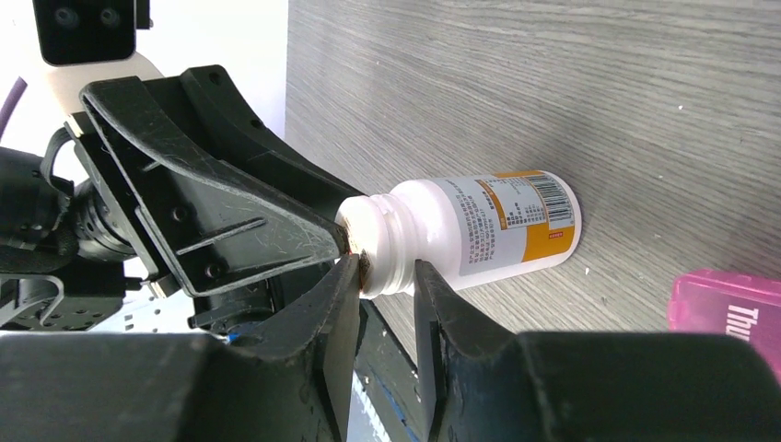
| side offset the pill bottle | right by 41 mm |
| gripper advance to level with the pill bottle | 16 mm |
